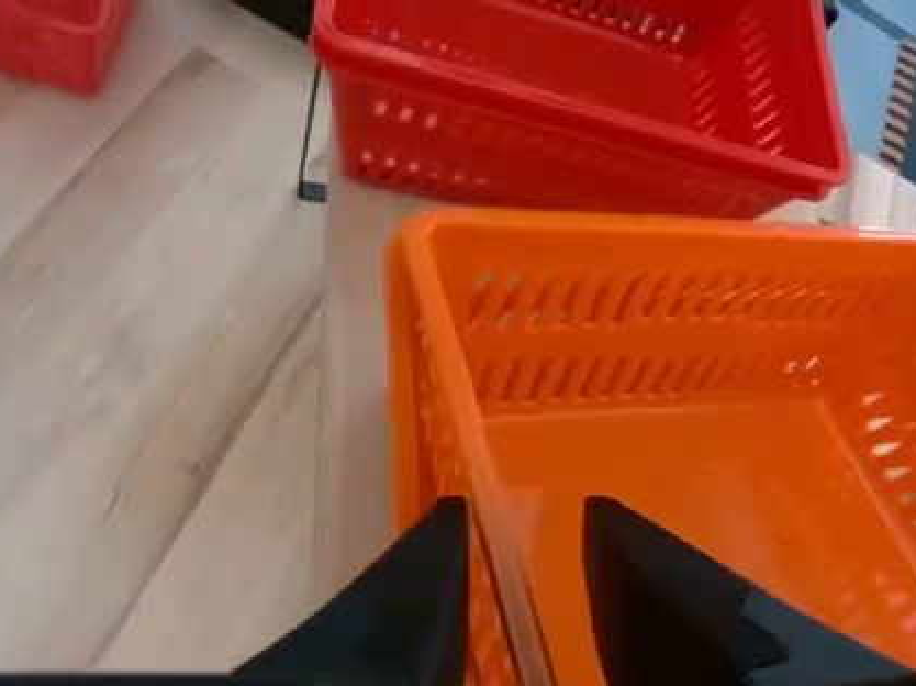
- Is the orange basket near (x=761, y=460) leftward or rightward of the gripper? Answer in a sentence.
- Measured against the claw, the orange basket near (x=761, y=460) lies right.
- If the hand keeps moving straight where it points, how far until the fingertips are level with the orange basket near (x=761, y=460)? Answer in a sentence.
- For the fingertips to be even with the orange basket near (x=761, y=460), the arm must advance 9.8 centimetres.
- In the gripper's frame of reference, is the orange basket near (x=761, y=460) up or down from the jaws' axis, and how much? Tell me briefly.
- Go 3.6 centimetres down.
